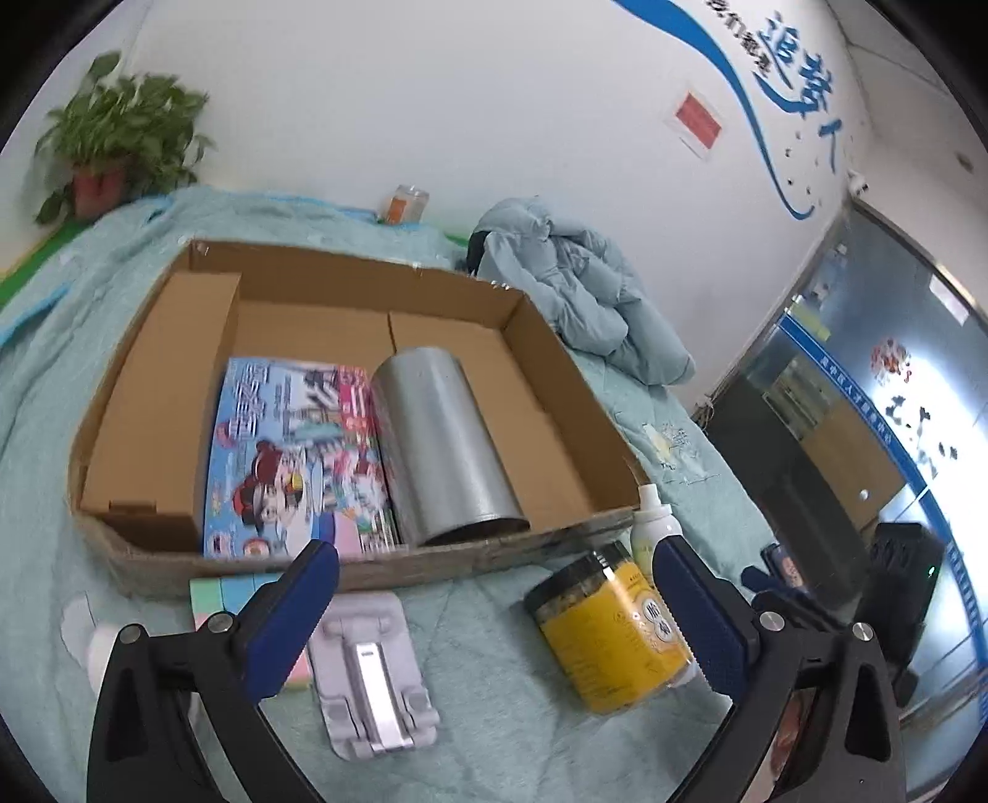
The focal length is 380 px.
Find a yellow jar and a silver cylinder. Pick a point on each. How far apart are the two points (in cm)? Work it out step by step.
Yellow jar: pixel (602, 617), depth ≈ 22.1 cm
Silver cylinder: pixel (444, 472), depth ≈ 24.0 cm
Gap in the image plane ≈ 14.0 cm
Depth gap = 24.0 - 22.1 = 1.9 cm
Total distance = sqrt(gap in the image plane^2 + depth gap^2) = sqrt(14.0^2 + 1.9^2) = 14.1 cm
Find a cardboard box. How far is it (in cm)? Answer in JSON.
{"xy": [224, 299], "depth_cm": 26.7}
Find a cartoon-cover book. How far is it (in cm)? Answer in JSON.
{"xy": [296, 472], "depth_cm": 23.4}
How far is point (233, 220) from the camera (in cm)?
52.6
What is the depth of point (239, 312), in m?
0.357
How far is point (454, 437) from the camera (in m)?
0.260
